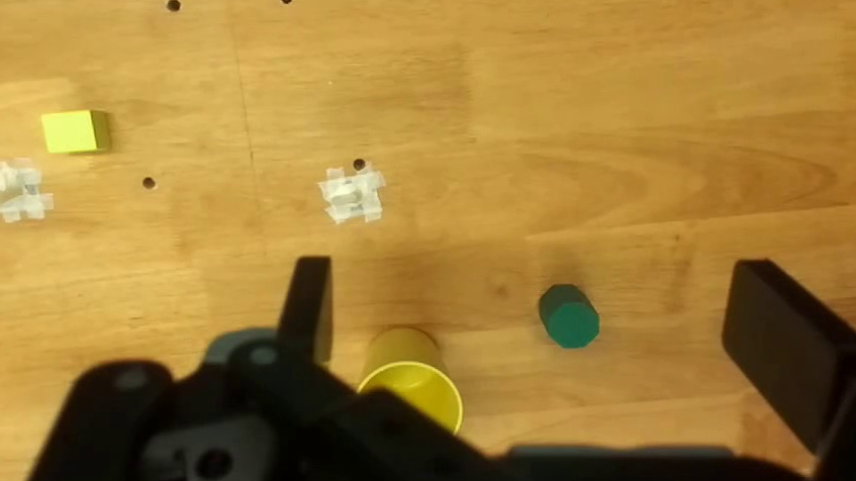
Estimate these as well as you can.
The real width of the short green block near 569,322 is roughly four centimetres.
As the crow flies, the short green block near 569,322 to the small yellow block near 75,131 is thirty-eight centimetres.
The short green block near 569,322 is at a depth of fifty-five centimetres.
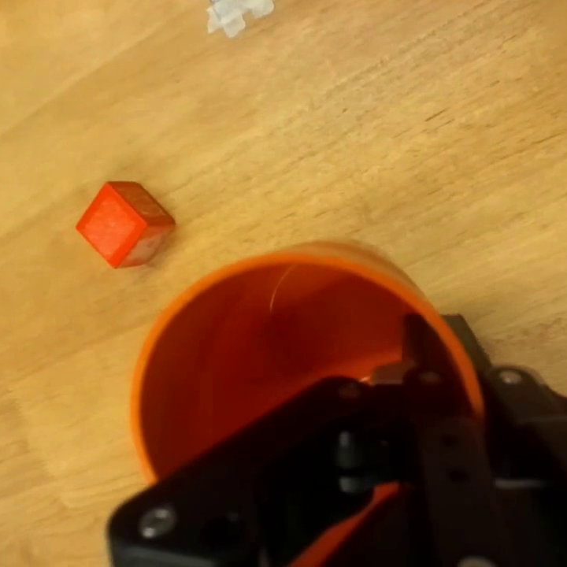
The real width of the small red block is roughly five centimetres.
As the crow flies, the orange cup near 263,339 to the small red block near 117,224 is seventeen centimetres.
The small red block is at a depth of thirty-three centimetres.
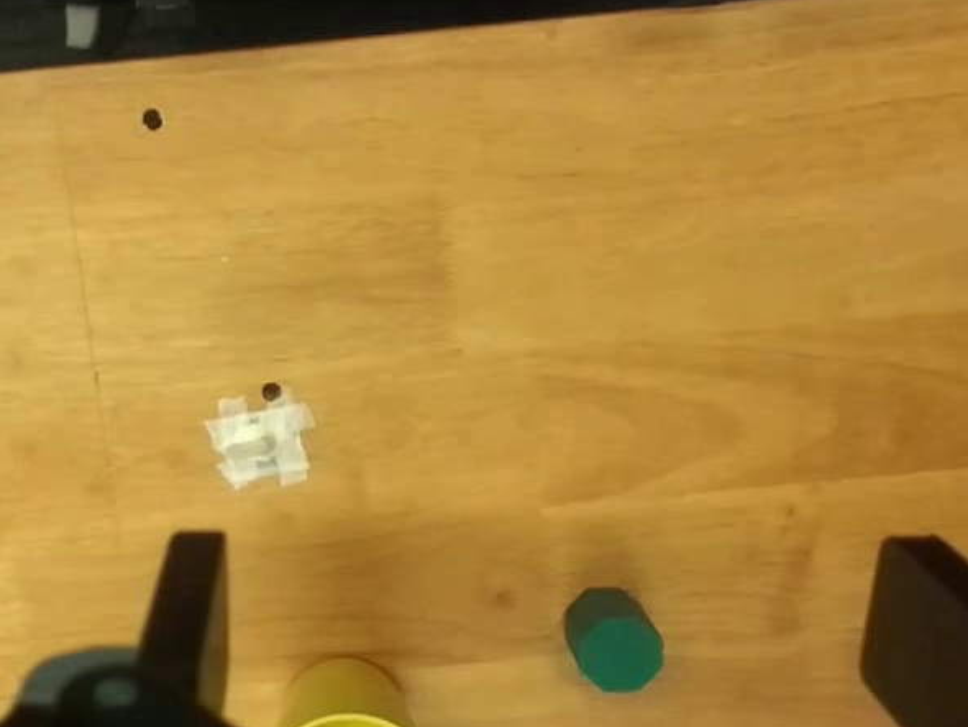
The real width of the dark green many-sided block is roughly four centimetres.
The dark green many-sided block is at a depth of fifty-five centimetres.
